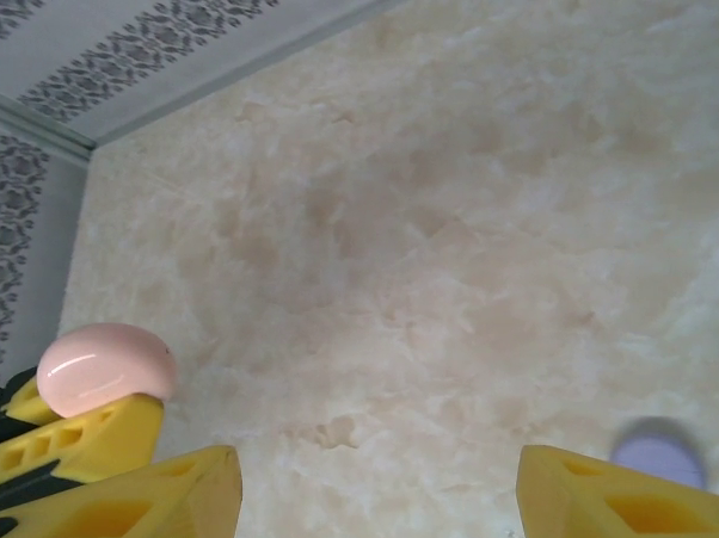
Query: which way to nudge the arm for the pink case @ [105, 369], left or right
Reply in plain English.
Result: That's left.
Query: Going 0.1 meters along the direction the fingers point: short of the pink case @ [105, 369] still?
Result: Nope.
